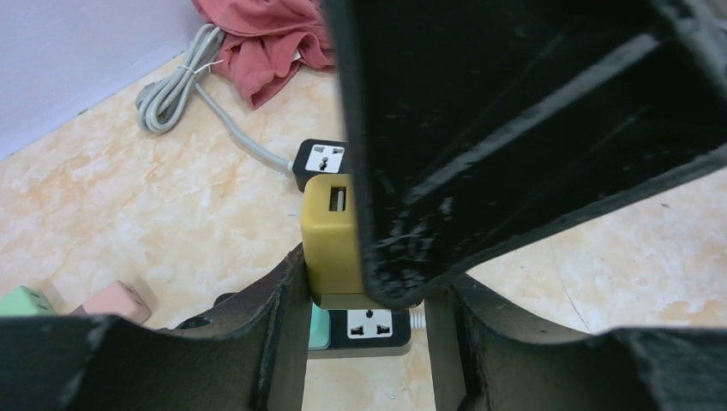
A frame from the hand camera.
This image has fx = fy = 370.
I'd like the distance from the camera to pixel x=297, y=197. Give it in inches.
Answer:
The depth is 15.3 in.
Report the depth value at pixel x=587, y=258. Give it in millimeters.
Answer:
Maybe 331 mm.
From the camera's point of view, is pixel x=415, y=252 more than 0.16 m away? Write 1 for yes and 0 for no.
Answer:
0
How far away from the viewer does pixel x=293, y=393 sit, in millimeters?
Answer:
101 mm.
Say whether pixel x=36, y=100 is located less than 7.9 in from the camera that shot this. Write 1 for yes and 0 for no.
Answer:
0
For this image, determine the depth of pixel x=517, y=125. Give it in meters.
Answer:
It's about 0.061 m away.
